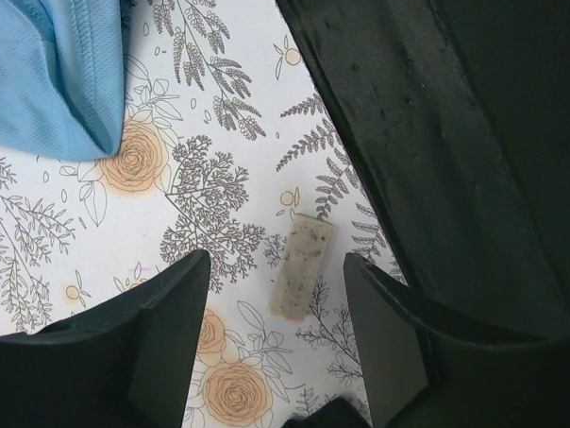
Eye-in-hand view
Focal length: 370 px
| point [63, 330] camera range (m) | 0.071 |
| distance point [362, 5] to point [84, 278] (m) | 0.214 |
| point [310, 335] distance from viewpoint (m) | 0.203 |
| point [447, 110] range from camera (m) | 0.185 |
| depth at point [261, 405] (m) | 0.209 |
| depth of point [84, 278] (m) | 0.214 |
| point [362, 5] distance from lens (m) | 0.185 |
